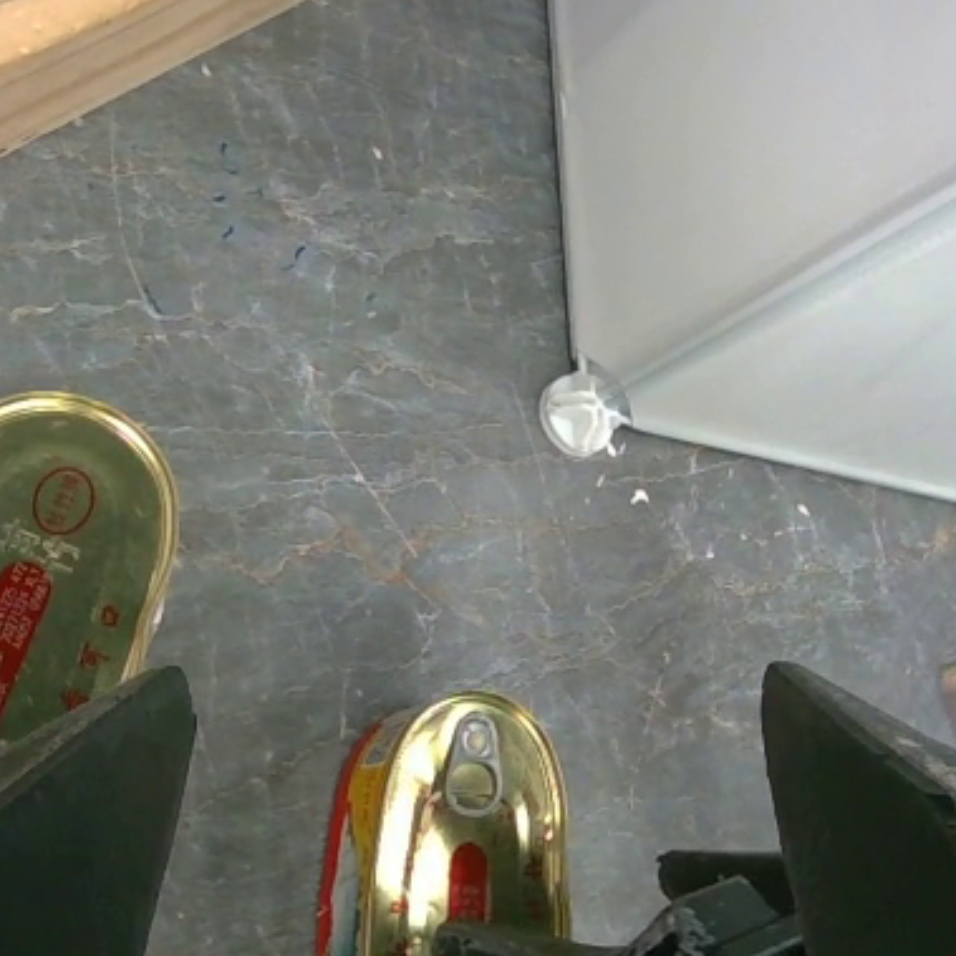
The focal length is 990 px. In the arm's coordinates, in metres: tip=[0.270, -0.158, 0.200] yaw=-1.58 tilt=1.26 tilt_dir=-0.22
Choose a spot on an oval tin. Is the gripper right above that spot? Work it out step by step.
Oval tin: pixel (3, 599)
Spot straight below the gripper: (141, 788)
Gap right in the image ~ -0.049 m
Gap up in the image ~ 0.044 m
Image right, in the arm's axes = (cos(yaw), sin(yaw)) = (cos(-1.58), sin(-1.58)) = (-0.009, -1.000)
Image up, in the arm's axes = (-sin(yaw), cos(yaw)) = (1.000, -0.009)
Move = gap right * image right + gap up * image up = -0.049 * (-0.009, -1.000) + 0.044 * (1.000, -0.009) = (0.044, 0.049) m
Goal = tip + move = (0.270, -0.158) + (0.044, 0.049) = (0.314, -0.109) m
Length of the move = sqrt(0.044**2 + 0.049**2) = 0.066 m
Lined up (within 0.02 m)? 0.066 >= 0.02, so no
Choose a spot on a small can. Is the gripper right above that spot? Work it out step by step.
Small can: pixel (452, 803)
Spot straight below the gripper: (141, 788)
Gap right in the image ~ 0.087 m
Gap up in the image ~ -0.004 m
Image right, in the arm's axes = (cos(yaw), sin(yaw)) = (cos(-1.58), sin(-1.58)) = (-0.009, -1.000)
Image up, in the arm's axes = (-sin(yaw), cos(yaw)) = (1.000, -0.009)
Move = gap right * image right + gap up * image up = 0.087 * (-0.009, -1.000) + (-0.004) * (1.000, -0.009) = (-0.005, -0.087) m
Goal = tip + move = (0.270, -0.158) + (-0.005, -0.087) = (0.265, -0.245) m
Length of the move = sqrt((-0.005)**2 + (-0.087)**2) = 0.087 m
Lined up (within 0.02 m)? 0.087 >= 0.02, so no
